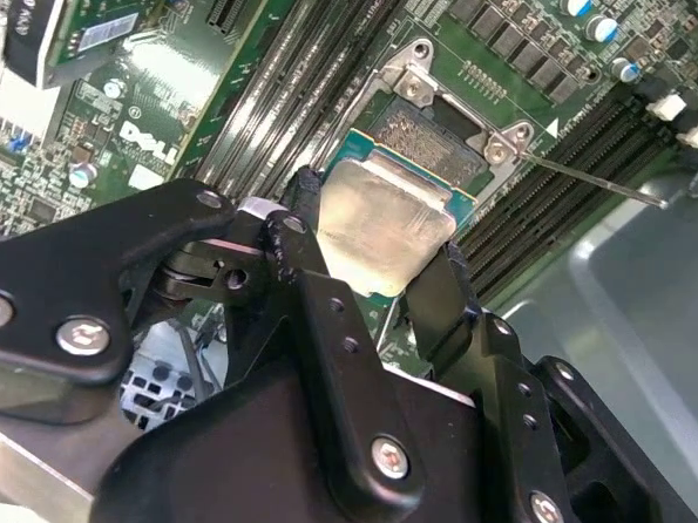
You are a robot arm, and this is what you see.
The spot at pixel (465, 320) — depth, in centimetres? 12.5 centimetres
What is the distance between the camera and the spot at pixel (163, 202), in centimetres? 9.5 centimetres
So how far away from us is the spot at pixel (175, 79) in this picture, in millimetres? 184 millimetres
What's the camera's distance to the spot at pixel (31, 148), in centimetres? 20.2 centimetres
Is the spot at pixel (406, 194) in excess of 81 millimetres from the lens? yep
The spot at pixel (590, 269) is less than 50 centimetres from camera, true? yep
